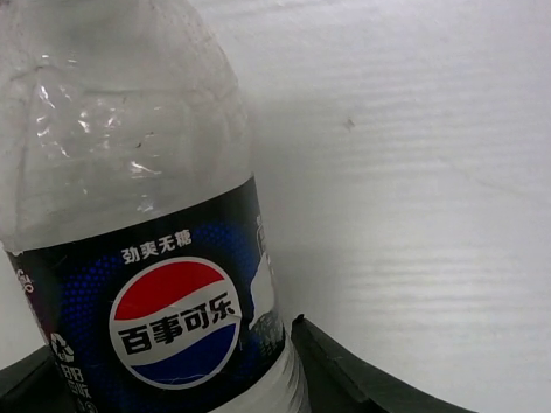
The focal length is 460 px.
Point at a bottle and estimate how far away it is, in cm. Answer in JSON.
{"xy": [102, 130], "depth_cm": 9.0}
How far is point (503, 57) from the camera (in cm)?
11.9
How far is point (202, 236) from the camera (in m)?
0.09
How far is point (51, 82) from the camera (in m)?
0.09
